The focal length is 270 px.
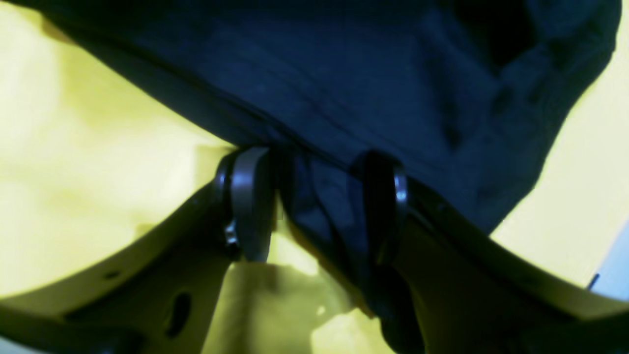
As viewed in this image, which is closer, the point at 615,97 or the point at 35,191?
the point at 35,191

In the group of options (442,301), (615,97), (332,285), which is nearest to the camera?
(442,301)

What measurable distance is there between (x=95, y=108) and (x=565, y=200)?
0.31 metres

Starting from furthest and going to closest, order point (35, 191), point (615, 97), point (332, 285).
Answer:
point (615, 97) → point (332, 285) → point (35, 191)

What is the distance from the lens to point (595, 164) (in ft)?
0.71

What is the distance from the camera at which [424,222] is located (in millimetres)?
75

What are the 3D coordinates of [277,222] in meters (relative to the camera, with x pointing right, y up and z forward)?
(-0.017, -0.020, 0.123)

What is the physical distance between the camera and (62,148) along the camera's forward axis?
98 mm

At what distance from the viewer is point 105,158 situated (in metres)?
0.10

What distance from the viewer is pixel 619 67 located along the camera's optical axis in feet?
0.63

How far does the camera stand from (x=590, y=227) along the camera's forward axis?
24.0 cm

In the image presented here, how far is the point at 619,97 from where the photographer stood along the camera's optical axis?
20.3 cm

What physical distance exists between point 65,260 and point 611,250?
0.43 m

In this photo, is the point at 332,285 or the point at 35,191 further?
the point at 332,285

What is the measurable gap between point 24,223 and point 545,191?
303 millimetres

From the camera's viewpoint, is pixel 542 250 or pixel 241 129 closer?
pixel 241 129

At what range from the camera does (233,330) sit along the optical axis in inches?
5.67

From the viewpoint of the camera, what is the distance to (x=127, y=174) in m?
0.11

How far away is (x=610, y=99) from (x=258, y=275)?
28.1cm

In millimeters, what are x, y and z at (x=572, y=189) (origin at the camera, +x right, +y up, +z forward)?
(207, -10, 214)

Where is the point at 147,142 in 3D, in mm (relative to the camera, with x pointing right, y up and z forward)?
(-67, 14, 107)

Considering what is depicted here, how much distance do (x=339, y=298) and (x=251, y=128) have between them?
10.6cm

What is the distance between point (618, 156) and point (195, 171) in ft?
1.08
